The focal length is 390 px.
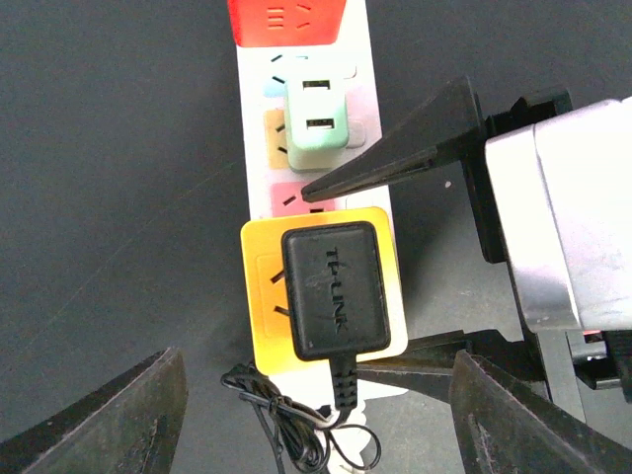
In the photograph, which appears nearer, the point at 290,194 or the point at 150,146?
the point at 290,194

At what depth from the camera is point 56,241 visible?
224mm

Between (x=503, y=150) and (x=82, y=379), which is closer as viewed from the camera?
(x=503, y=150)

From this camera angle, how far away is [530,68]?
270 millimetres

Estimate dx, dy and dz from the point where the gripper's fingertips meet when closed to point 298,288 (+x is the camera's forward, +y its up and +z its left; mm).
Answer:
(6, 20, 5)

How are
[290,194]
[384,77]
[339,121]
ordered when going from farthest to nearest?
1. [384,77]
2. [290,194]
3. [339,121]

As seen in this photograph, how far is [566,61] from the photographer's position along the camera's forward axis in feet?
0.90

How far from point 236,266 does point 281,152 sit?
0.239 ft

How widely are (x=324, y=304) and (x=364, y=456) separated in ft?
0.55

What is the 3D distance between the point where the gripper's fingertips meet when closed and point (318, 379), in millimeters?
139

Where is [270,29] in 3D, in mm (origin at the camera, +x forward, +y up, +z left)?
(206, 113, 25)

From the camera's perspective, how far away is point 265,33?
0.681ft

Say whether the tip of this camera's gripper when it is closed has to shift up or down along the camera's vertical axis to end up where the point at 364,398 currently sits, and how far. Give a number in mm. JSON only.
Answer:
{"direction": "down", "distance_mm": 62}

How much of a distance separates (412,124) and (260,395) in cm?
14.0

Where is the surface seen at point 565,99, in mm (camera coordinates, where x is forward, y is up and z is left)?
(127, 47, -83)

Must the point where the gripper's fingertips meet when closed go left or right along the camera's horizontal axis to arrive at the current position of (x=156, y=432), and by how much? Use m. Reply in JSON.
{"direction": "left", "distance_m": 0.038}

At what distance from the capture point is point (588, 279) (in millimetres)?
98

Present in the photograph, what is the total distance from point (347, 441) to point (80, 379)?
0.509 ft

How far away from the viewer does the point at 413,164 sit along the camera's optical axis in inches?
5.68

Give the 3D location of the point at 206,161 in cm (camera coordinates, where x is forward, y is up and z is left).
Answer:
(23.9, 4.8, 6.8)

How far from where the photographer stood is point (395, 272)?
15.5 centimetres

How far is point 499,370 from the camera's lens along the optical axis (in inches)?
3.28

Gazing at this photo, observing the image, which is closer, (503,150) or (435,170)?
(503,150)

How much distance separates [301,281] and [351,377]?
30mm

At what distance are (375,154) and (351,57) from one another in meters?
0.12

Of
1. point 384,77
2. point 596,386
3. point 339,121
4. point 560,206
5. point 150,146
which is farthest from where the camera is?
point 384,77

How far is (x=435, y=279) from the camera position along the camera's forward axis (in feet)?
0.81
